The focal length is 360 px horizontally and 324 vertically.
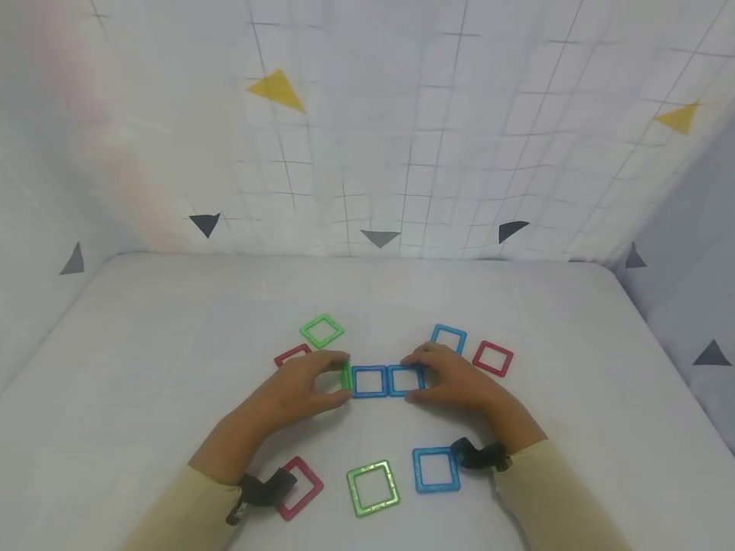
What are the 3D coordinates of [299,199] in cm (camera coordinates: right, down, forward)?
(-11.6, -14.5, 64.2)

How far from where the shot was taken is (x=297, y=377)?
0.44 metres

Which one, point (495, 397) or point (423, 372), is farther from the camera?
point (423, 372)

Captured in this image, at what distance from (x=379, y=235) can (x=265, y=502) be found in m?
0.49

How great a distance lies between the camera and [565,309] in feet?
2.16

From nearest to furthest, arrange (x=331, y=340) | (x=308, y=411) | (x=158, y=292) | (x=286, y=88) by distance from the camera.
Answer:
1. (x=308, y=411)
2. (x=286, y=88)
3. (x=331, y=340)
4. (x=158, y=292)

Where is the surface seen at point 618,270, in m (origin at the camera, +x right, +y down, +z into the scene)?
(0.539, -0.011, 0.736)

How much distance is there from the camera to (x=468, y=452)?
45.0 centimetres

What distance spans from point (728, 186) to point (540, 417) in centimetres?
49.0

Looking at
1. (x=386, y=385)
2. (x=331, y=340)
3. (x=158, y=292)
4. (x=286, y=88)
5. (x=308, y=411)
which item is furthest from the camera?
(x=158, y=292)

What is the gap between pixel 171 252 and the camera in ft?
2.45

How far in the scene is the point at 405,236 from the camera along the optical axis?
705 millimetres

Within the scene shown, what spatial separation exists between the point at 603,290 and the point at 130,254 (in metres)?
0.93

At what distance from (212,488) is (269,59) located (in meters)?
0.54

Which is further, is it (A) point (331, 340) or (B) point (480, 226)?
(B) point (480, 226)

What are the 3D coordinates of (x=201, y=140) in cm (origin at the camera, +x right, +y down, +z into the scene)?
(-23.8, -21.6, 55.0)

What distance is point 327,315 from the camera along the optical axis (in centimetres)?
63.0

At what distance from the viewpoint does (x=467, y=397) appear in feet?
1.48

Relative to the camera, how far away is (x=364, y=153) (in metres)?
0.56

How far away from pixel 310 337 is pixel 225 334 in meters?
0.15

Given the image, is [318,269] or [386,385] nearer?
[386,385]

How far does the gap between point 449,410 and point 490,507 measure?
5.06 inches

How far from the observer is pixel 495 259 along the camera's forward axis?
75.8 centimetres
